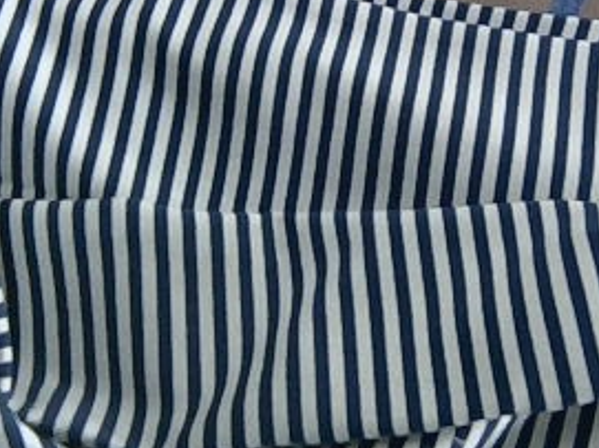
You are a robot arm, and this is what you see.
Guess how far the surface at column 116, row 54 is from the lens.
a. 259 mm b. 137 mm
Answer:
a
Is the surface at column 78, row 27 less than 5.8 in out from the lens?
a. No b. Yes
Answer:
a
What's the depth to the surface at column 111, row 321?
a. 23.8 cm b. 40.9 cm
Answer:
a
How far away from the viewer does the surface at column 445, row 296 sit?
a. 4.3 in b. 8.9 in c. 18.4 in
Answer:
b
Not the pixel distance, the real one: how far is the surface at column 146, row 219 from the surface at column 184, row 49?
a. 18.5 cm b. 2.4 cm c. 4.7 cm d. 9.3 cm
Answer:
c
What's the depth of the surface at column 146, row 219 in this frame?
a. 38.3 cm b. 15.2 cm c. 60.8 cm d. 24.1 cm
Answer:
d
